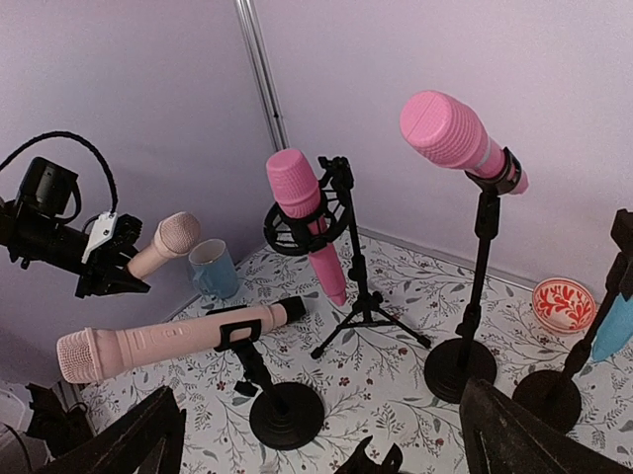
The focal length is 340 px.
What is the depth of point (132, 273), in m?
0.41
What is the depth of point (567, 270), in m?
0.50
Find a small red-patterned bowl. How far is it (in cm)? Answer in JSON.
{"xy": [564, 305], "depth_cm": 46.3}
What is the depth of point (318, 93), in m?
0.69
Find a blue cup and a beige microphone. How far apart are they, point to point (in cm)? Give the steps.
Blue cup: at (214, 278), depth ≈ 64.7 cm
Beige microphone: at (176, 236), depth ≈ 35.8 cm
Gap in the image plane ≈ 9.8 cm
Depth gap = 64.7 − 35.8 = 28.9 cm
Total distance = √(gap in the image plane² + depth gap²) = √(9.8² + 28.9²) = 30.5 cm
